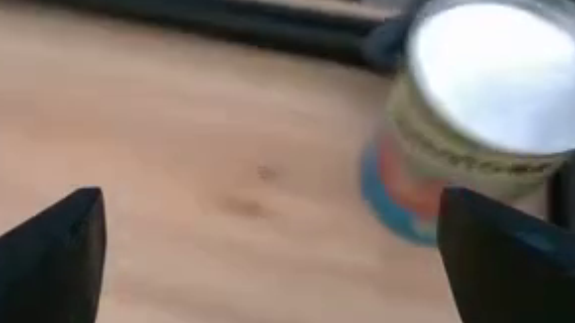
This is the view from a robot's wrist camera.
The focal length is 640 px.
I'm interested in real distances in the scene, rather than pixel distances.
Between point (490, 115) and point (20, 46), the distance is 23.7 cm.
Between point (123, 177) and point (60, 80), the distance is 6.5 cm.
Between point (536, 298) and point (318, 129), the distance is 22.9 cm.
The photo places point (60, 80) at a depth of 31.4 cm.
